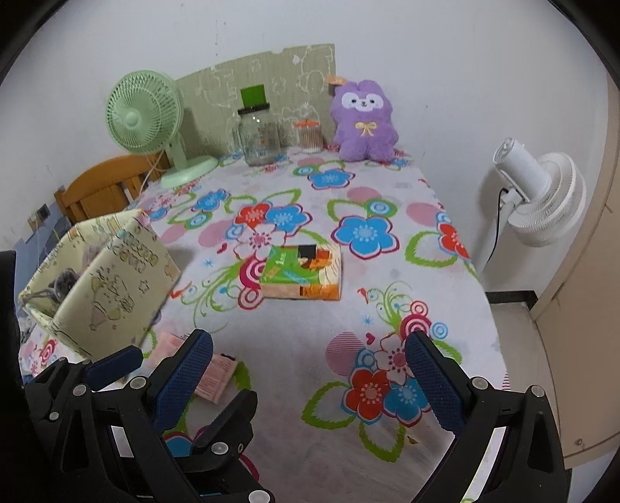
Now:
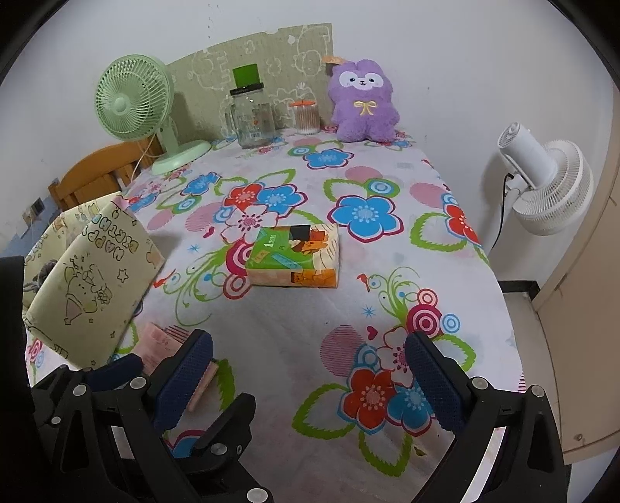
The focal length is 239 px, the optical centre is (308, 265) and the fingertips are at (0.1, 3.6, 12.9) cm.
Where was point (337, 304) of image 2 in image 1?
[339, 314]
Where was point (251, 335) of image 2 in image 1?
[264, 341]
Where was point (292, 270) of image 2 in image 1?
[301, 285]
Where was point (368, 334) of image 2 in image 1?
[367, 339]
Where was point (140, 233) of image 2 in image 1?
[160, 248]
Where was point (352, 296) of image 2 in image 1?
[352, 307]
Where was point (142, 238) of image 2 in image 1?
[161, 252]
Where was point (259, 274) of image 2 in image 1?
[271, 288]
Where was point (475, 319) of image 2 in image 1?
[462, 327]
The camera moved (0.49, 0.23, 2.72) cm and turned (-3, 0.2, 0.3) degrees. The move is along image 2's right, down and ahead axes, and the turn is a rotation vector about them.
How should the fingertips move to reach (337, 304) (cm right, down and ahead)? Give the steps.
Match in image 1: (339, 314)
Lens distortion: small
With the camera's turn undone = (339, 314) rotated by (3, -0.2, -0.3) degrees = (338, 301)
Disparity in y = 301 - 304 = -3 px, too small to triangulate
Depth ≈ 17.6 cm
Right of the camera = (x - centre x) * depth / focal length = (337 - 308) * 17.6 / 239 = 2.1 cm
Down from the camera = (y - centre y) * depth / focal length = (304 - 265) * 17.6 / 239 = 2.9 cm
From the fingertips = (right, down, depth) - fingertips = (2.1, 2.9, 17.6) - (0.1, 3.6, 12.9) = (2.0, -0.7, 4.7) cm
Between the fingers? no
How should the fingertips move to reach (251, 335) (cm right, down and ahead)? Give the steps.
Match in image 1: (264, 341)
Lens distortion: too large to triangulate
Depth ≈ 16.6 cm
Right of the camera ≈ -4.1 cm
Down from the camera ≈ 5.1 cm
From the fingertips = (right, down, depth) - fingertips = (-4.1, 5.1, 16.6) - (0.1, 3.6, 12.9) = (-4.2, 1.5, 3.7) cm
Between the fingers? no
